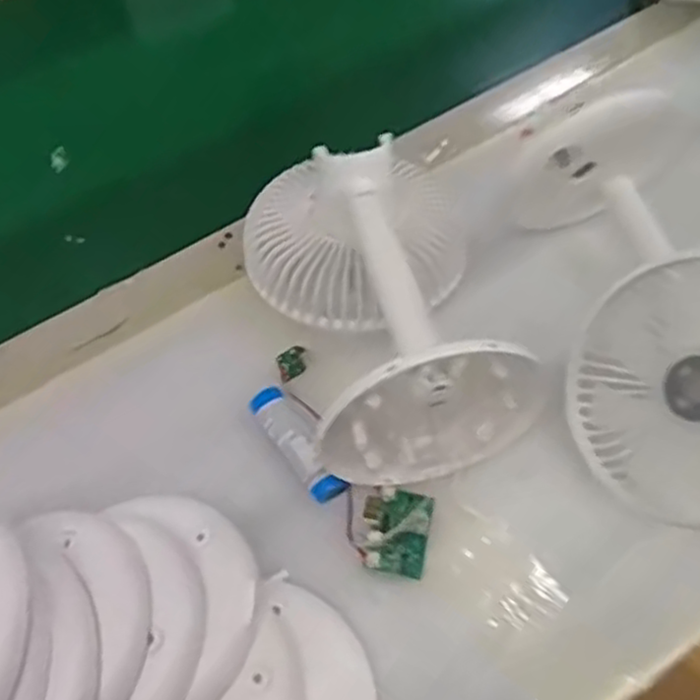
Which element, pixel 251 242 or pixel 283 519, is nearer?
pixel 283 519

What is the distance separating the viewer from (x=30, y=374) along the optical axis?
0.424 m

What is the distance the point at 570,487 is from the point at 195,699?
209mm

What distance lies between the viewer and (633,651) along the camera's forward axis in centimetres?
36.2

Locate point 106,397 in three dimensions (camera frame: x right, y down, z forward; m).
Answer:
(-0.130, 0.025, 0.407)

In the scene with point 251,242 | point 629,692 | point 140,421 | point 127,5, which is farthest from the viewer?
point 127,5

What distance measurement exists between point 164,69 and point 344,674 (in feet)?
1.748

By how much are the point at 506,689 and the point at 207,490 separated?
0.173 m

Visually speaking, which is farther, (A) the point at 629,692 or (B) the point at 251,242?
(B) the point at 251,242

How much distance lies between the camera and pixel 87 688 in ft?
0.939

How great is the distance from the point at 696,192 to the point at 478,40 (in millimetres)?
241

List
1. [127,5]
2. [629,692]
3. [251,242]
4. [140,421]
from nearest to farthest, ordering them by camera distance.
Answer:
[629,692], [140,421], [251,242], [127,5]

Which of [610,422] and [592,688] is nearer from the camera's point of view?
[592,688]

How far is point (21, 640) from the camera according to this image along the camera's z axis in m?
0.277

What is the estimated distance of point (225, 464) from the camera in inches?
15.54

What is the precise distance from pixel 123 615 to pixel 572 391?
0.249 metres

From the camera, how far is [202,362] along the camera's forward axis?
16.43 inches

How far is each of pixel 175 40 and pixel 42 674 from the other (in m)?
0.547

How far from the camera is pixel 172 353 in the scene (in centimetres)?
42.2

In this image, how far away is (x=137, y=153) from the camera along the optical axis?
2.210 feet

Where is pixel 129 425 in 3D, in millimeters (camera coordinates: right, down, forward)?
(-116, 40, 398)

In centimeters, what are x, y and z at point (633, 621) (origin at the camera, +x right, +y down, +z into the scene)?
(13.6, 13.1, 36.7)

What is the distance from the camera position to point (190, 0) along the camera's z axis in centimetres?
66.6
